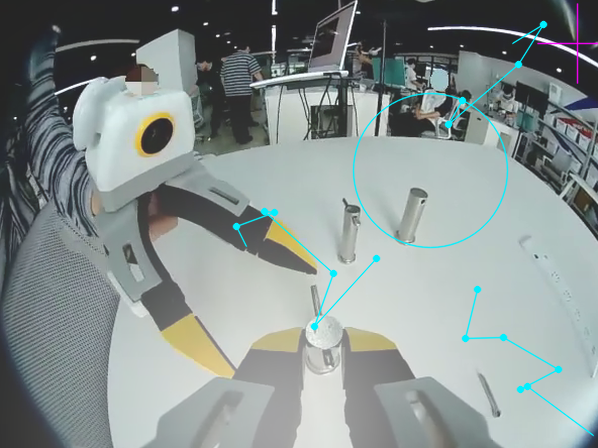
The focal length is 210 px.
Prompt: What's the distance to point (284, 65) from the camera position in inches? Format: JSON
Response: {"answer_in": 142.8}

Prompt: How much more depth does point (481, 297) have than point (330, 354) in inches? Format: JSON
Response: {"answer_in": 2.1}

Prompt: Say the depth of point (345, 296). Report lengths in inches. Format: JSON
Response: {"answer_in": 7.1}

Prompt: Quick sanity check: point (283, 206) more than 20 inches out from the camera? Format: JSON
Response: {"answer": false}

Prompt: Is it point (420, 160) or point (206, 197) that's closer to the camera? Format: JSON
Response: {"answer": "point (206, 197)"}

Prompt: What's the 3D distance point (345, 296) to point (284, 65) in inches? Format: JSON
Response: {"answer_in": 193.1}

